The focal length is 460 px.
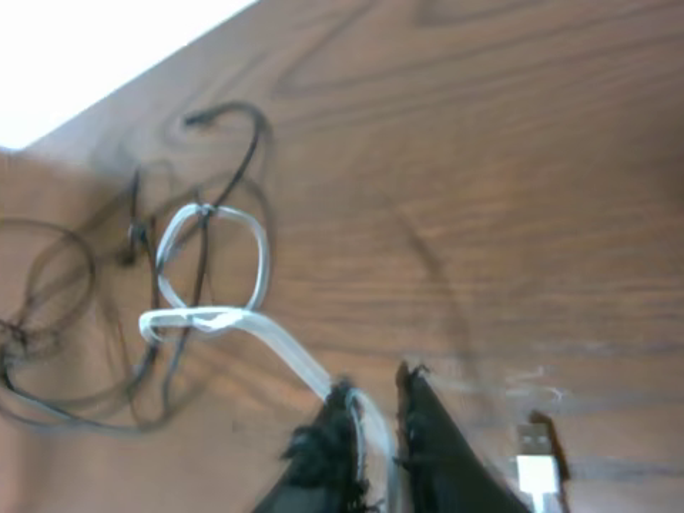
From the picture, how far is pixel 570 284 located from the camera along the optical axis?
19.4cm

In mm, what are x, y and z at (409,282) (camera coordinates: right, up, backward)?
(37, -14, -252)

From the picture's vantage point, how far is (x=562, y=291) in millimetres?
196

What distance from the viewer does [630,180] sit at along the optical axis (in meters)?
0.185

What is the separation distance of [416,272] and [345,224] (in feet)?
0.215

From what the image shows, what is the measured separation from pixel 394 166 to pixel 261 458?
207mm

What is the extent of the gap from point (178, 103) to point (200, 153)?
0.306 ft

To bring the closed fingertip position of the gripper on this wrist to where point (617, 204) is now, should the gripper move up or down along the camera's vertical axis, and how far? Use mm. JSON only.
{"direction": "up", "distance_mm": 56}

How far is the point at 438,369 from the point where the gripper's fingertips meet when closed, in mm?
144

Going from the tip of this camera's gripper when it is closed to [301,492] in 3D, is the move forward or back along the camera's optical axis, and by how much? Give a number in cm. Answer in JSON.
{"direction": "back", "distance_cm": 3.4}

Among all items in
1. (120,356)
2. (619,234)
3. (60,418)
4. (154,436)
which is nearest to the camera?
(619,234)

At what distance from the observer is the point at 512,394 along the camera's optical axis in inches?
7.98

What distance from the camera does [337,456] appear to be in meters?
0.069

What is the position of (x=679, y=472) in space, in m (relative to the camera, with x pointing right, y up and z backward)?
(0.120, -0.077, -0.157)

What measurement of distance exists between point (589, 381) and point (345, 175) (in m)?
0.186

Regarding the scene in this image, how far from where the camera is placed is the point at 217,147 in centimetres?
42.6

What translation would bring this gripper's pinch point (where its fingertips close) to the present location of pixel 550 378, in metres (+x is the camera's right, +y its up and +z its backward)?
(0.085, -0.018, -0.098)

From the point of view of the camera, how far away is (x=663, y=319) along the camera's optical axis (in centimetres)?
16.9

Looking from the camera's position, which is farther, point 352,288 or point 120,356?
point 120,356

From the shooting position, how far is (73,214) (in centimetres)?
66.6

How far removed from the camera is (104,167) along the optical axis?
617 millimetres

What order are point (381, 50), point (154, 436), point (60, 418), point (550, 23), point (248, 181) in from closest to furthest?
point (550, 23)
point (381, 50)
point (248, 181)
point (154, 436)
point (60, 418)

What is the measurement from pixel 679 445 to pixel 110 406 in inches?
18.85

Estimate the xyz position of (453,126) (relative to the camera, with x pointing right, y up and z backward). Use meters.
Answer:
(0.062, 0.072, -0.251)

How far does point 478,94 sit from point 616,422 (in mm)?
170

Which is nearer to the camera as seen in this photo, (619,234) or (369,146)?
(619,234)

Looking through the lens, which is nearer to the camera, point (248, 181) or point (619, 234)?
point (619, 234)
